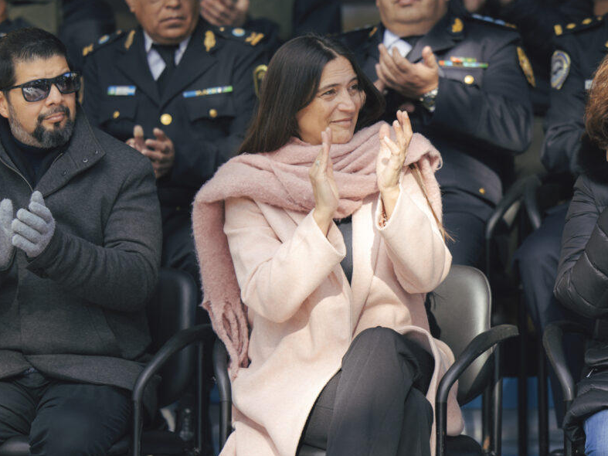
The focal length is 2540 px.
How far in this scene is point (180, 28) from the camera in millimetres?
10720

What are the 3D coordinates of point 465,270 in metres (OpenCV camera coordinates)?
(0.49, 0.13, 7.69)

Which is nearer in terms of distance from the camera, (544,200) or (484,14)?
(544,200)

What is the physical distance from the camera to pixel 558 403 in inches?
303

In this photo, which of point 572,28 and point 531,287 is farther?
point 572,28

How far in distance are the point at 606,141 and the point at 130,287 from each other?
1500 millimetres

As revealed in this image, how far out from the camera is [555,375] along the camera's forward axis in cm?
775

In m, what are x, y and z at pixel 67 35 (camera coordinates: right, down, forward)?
(-1.15, -0.94, 12.36)

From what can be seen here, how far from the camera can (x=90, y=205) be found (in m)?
7.86

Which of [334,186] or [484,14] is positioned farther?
[484,14]

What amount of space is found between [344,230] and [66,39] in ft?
16.3

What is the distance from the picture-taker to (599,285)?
7105 mm

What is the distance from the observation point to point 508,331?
7201mm

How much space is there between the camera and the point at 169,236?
9761mm

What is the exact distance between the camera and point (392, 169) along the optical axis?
7053 mm

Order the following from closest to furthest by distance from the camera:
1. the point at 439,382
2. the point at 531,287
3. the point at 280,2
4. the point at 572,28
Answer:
1. the point at 439,382
2. the point at 531,287
3. the point at 572,28
4. the point at 280,2

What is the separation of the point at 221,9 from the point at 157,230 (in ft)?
13.3

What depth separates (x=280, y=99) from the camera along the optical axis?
786 centimetres

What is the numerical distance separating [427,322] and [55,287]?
3.76 feet

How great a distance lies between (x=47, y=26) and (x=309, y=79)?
4928 mm

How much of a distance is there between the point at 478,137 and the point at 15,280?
7.59ft

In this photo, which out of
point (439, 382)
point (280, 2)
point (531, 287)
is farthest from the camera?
point (280, 2)

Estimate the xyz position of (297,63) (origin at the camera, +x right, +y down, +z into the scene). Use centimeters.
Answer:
(-2, -50, 779)
